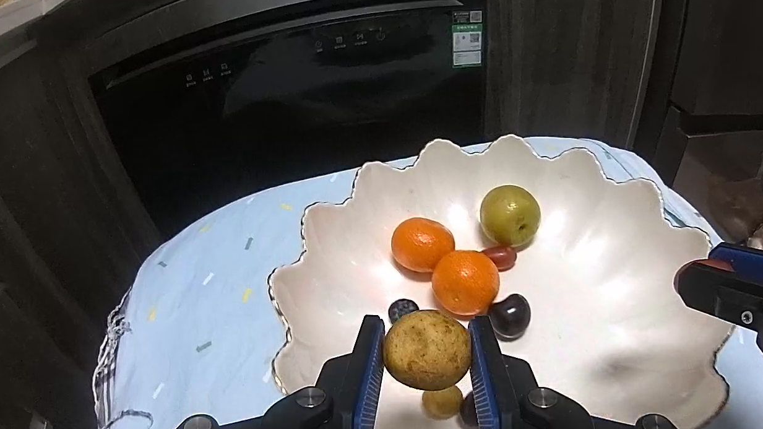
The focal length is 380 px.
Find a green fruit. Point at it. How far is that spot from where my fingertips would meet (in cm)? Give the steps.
Where the fingertips would meet: at (424, 328), depth ≈ 13.1 cm
Green fruit: at (510, 212), depth ≈ 27.6 cm
Ahead = object depth - fingertip depth = 27.6 - 13.1 = 14.5 cm
Right of the fingertips ≈ 6.4 cm
Down from the fingertips ≈ -4.8 cm
Distance = √(ahead² + right² + down²) = √(14.5² + 6.4² + (-4.8)²) = 16.6 cm
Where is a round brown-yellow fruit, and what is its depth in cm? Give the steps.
Position in the image: (424, 349)
Edge pixels: (427, 310), (427, 390)
Size in pixels = 390 - 310 = 80 px
True size ≈ 2.4 cm
Distance = focal length · true size / size in pixels = 380 · 2.4 / 80 = 11.4 cm
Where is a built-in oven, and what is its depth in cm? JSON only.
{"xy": [245, 86], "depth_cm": 45.4}
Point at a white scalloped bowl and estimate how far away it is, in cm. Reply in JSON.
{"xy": [610, 338], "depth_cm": 23.3}
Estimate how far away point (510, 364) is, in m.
0.10
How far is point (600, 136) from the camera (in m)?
0.65
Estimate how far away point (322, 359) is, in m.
0.20
